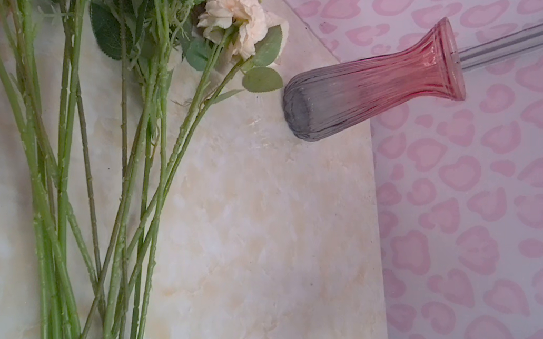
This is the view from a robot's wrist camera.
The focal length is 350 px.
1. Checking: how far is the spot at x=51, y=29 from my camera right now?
26.2 centimeters
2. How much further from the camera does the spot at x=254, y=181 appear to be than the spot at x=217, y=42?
7.2 centimeters
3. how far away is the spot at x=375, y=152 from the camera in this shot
97.1 centimeters
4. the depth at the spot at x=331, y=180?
68.3 centimeters
